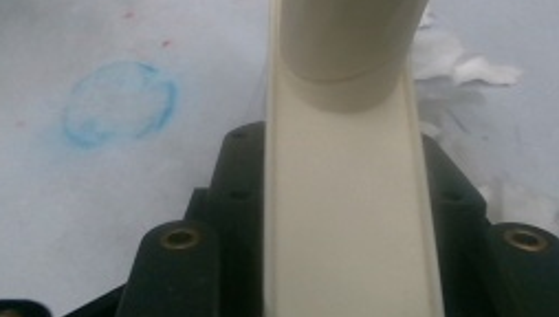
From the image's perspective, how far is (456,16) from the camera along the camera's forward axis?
0.207 meters

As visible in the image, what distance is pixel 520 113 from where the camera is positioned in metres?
0.179

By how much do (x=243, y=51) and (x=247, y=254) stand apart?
0.474ft

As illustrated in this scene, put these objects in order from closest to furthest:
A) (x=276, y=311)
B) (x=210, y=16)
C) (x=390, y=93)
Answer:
(x=276, y=311)
(x=390, y=93)
(x=210, y=16)

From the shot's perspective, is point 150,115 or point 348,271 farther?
point 150,115

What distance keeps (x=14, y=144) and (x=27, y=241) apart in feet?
0.152

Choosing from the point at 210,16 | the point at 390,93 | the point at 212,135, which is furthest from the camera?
the point at 210,16

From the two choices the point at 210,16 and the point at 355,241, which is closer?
the point at 355,241

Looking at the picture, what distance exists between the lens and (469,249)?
3.00 inches

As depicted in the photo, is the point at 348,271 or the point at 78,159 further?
the point at 78,159

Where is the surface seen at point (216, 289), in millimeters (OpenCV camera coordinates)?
(-8, 17, 63)

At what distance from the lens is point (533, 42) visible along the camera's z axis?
19.5 centimetres

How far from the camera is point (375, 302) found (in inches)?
2.81

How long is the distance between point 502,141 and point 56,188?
0.550 feet

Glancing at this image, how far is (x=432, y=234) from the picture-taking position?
0.253 ft

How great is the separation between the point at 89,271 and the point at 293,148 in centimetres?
11.0

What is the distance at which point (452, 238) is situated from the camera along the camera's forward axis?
0.079 metres

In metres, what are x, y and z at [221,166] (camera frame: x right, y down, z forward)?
(-0.011, 0.001, 0.093)

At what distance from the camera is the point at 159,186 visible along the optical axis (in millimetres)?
179

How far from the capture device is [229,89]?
19.8cm

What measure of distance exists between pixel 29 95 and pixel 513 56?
206 mm

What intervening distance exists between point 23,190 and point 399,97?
0.154 metres

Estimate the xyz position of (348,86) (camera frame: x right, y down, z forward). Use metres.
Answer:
(0.013, -0.014, 0.090)
